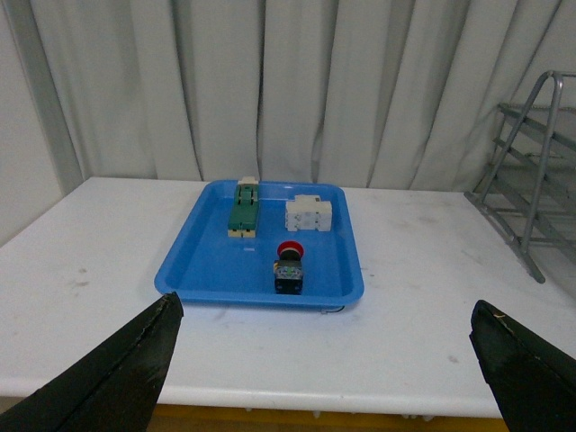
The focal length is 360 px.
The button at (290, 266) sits 376 mm from the gripper's fingertips.
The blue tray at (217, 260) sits 450 mm from the gripper's fingertips.
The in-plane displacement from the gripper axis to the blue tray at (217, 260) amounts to 113 mm left and 249 mm down.
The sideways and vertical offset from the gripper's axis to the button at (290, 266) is 5 mm left and 220 mm down.
